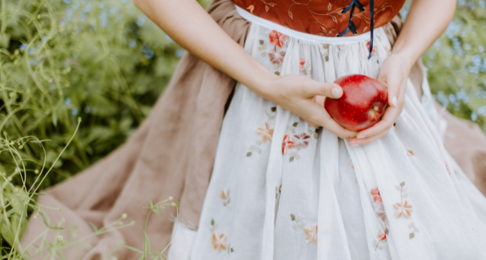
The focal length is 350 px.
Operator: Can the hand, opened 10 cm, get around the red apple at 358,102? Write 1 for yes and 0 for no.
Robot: 1
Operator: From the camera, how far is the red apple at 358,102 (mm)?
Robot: Depth: 417 mm.
